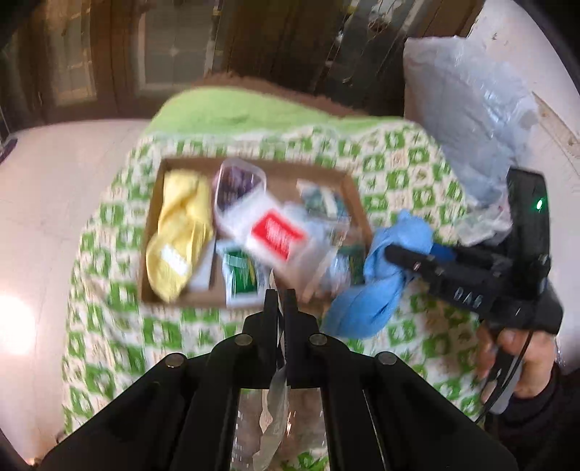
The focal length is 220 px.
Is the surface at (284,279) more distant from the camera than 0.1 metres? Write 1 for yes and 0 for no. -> 1
